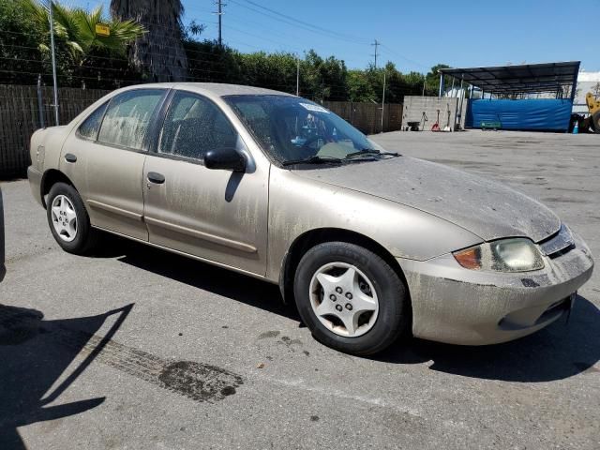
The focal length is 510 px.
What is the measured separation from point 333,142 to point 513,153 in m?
16.3

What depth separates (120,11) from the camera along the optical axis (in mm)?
12391

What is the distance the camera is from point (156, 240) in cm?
407

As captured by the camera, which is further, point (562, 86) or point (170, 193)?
point (562, 86)

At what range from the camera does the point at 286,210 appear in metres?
3.25

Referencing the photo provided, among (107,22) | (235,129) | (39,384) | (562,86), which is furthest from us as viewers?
(562,86)

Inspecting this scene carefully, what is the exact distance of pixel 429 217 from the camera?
284 centimetres

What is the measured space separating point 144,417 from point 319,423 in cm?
86

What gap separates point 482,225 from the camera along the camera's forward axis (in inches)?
111

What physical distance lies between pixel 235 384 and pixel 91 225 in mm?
2540

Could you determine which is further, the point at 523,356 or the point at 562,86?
the point at 562,86

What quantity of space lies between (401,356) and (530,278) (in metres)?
0.92

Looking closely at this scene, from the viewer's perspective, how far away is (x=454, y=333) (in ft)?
9.20

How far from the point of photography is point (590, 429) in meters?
2.47

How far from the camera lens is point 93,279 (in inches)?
170

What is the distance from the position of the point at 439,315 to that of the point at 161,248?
90.5 inches

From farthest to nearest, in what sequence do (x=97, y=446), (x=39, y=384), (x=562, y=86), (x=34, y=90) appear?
1. (x=562, y=86)
2. (x=34, y=90)
3. (x=39, y=384)
4. (x=97, y=446)

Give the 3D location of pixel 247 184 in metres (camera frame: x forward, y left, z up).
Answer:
(3.43, 0.35, 0.27)

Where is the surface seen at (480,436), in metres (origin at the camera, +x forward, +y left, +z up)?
(2.41, -0.86, -1.00)

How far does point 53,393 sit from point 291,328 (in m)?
1.50

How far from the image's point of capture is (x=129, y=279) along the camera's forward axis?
14.3 ft

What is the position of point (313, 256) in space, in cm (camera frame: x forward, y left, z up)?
(314, -8, -19)

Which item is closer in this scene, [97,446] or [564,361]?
[97,446]
